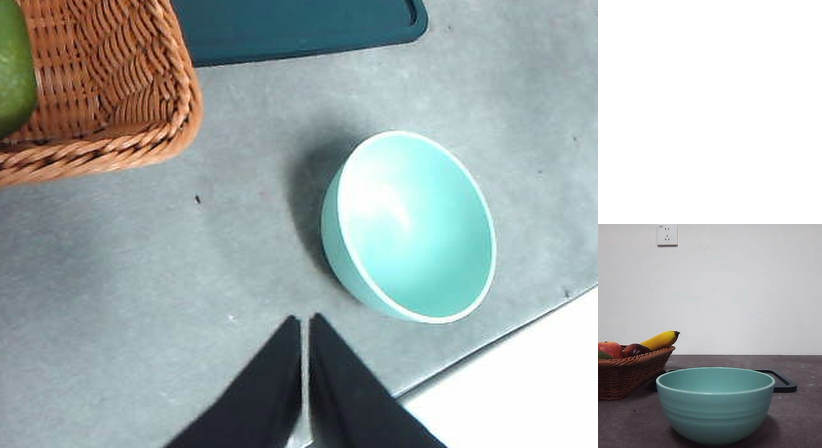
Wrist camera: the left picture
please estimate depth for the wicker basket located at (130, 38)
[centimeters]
approximately 31.1 centimeters
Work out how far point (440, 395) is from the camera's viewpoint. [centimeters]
approximately 39.7 centimeters
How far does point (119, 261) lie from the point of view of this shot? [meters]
approximately 0.316 meters
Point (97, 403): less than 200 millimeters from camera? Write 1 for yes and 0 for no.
0
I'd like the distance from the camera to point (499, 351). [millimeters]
approximately 436 millimeters
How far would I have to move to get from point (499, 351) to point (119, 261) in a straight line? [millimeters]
approximately 282 millimeters
